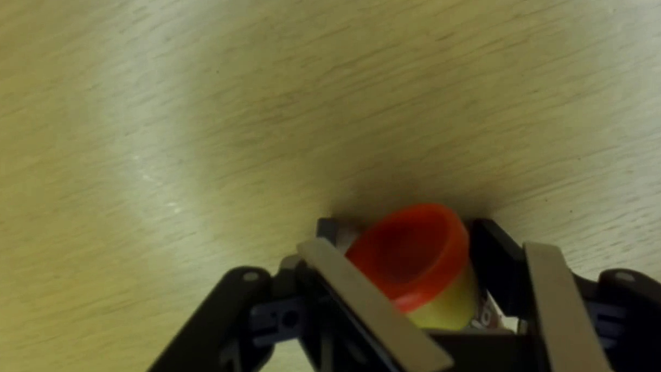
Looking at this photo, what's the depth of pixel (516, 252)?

5.3 in

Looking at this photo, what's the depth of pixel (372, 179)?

6.6 in

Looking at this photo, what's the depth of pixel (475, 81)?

5.9 in

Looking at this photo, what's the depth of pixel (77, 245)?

7.7 in

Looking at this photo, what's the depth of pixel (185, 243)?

7.4 in

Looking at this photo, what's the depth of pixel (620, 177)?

6.2 in

